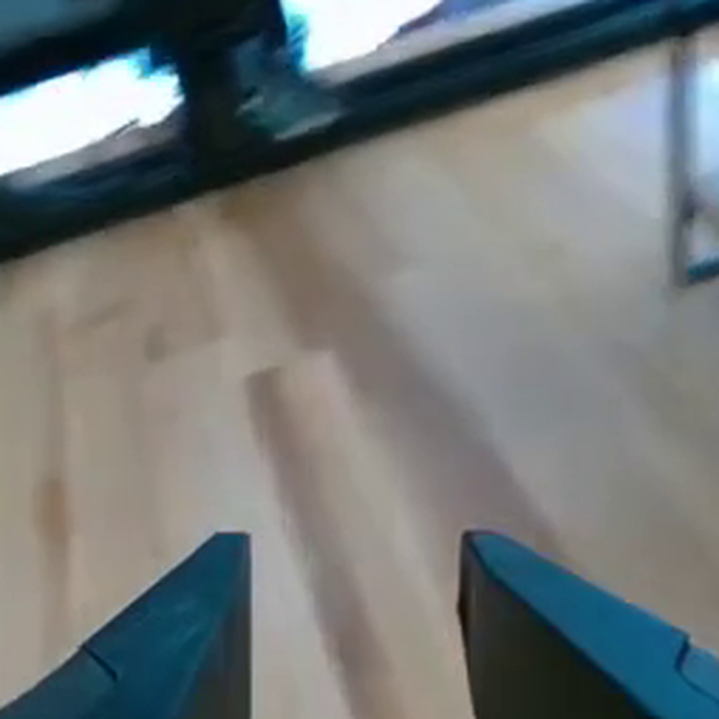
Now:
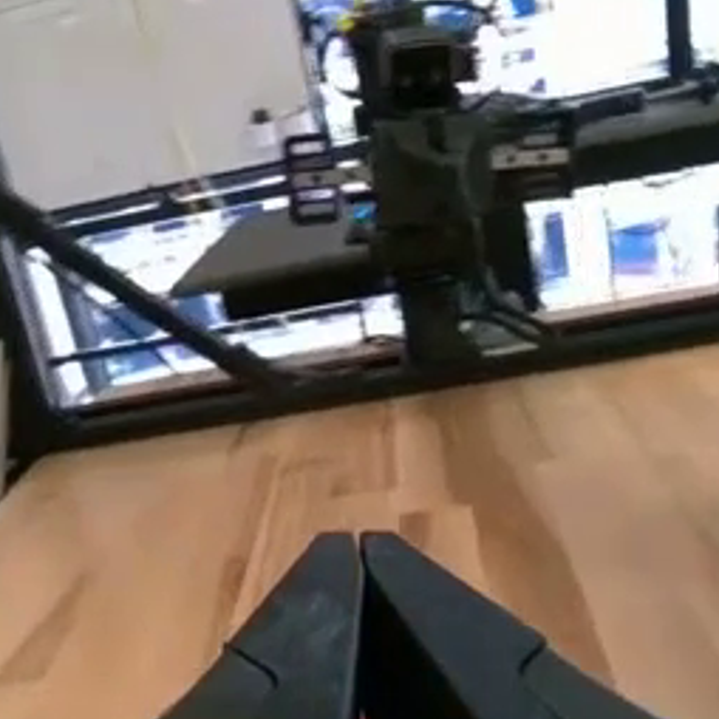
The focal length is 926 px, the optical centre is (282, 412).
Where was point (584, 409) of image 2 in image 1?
[419, 190]
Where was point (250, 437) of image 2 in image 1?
[14, 288]
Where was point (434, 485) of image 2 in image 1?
[273, 326]
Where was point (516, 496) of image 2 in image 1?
[381, 328]
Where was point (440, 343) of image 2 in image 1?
[226, 129]
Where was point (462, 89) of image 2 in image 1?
out of view
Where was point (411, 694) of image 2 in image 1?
on the gripper
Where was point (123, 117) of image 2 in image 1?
out of view
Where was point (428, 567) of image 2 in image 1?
on the gripper
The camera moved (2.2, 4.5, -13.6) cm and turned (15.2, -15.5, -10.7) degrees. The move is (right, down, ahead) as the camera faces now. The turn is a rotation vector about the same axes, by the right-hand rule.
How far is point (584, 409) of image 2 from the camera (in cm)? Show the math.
Match in image 1: (419, 190)
Lens distortion: small
Without the rotation = (419, 190) rotated by (-15.2, 15.5, 10.7) degrees = (705, 487)
Disparity in x = 705 − 584 = 121 px
Pixels from centre = 705 − 282 = 423 px
Depth = (focal length × move right − pixels from centre × move ahead) ÷ disparity = (926 × 2.2 − 423 × (-13.6)) ÷ 121 = (2037.2 − (-5752.8)) ÷ 121 = 7790 ÷ 121 = 64.4 cm
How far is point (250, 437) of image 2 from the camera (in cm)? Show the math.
Match in image 1: (14, 288)
Lens distortion: small
Without the rotation = (14, 288) rotated by (-15.2, 15.5, 10.7) degrees = (276, 512)
Disparity in y = 512 − 437 = 75 px
Pixels from centre = 512 − 412 = 100 px
Depth = (focal length × move down − pixels from centre × move ahead) ÷ disparity = (926 × 4.5 − 100 × (-13.6)) ÷ 75 = (4167 − (-1360)) ÷ 75 = 5527 ÷ 75 = 73.7 cm
